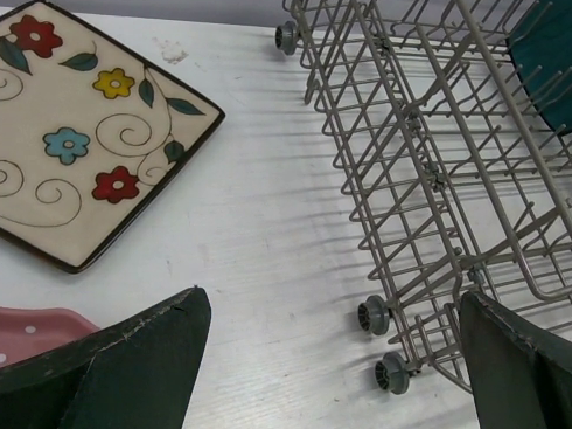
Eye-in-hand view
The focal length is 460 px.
### Going by the picture, should the rack @ (475, 198) be shifted right or left to make it less off-centre?
Left.

### If this photo were printed across a two-page spread, which page would the pink dotted plate @ (19, 334) be on, right or left?
Left.

### Would lifting the rack @ (475, 198) straight up in the picture leave it on the left side of the image?
No.

